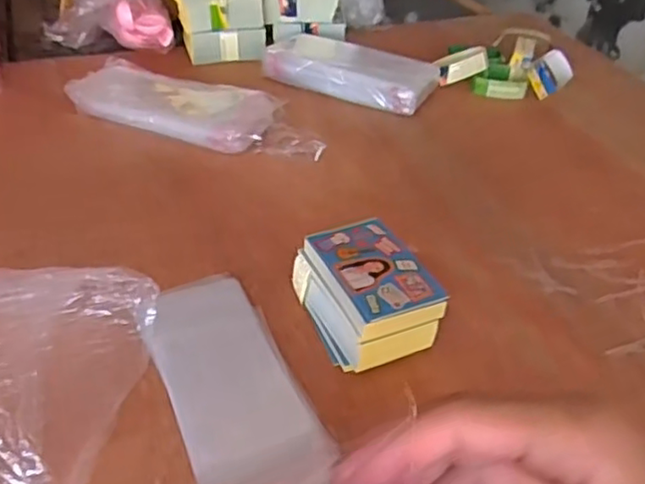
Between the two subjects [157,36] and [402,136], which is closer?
[402,136]

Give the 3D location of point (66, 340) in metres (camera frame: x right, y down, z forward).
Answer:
(-0.168, 0.065, 0.424)

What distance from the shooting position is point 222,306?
470 millimetres

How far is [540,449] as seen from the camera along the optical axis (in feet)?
0.62

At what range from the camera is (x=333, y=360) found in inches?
17.22

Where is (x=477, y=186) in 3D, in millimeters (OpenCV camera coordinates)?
(150, -54, 626)

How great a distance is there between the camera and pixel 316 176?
24.42 inches

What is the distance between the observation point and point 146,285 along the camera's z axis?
1.417ft

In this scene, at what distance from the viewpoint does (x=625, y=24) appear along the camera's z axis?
5.023 ft

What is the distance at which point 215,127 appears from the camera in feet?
2.10

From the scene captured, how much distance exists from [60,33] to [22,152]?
0.642 ft

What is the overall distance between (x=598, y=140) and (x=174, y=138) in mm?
461

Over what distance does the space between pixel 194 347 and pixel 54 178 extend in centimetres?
27.3

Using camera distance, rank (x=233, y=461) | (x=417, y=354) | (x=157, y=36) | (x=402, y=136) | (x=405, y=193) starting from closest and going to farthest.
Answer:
(x=233, y=461) → (x=417, y=354) → (x=405, y=193) → (x=402, y=136) → (x=157, y=36)

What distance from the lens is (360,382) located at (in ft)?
1.38

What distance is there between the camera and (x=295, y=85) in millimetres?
783

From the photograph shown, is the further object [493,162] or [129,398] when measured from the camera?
[493,162]

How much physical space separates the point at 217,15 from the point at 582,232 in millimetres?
505

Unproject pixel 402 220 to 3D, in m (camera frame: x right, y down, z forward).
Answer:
(0.071, -0.019, 0.574)

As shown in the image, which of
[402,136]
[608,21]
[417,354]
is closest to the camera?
[417,354]

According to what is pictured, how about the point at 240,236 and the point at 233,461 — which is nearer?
the point at 233,461

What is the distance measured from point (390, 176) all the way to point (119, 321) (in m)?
0.30

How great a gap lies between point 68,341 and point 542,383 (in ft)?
1.03
